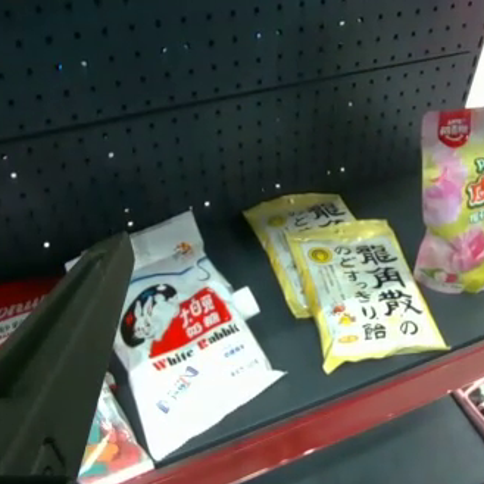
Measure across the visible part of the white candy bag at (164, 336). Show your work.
Physical size ≈ 12.2 cm
Edges: (121, 361), (232, 298)
Apparent size = √((232 − 121)² + (361 − 298)²) = 128 px
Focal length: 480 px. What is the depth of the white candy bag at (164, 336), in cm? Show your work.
Distance from the camera = focal length × physical size / apparent size = 480 × 12.2 / 128 = 45.8 cm
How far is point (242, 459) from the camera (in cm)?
44.5
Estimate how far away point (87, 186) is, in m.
0.528
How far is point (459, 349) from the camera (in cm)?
50.6
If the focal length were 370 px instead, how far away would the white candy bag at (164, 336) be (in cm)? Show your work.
Distance from the camera = focal length × physical size / apparent size = 370 × 12.2 / 128 = 35.3 cm
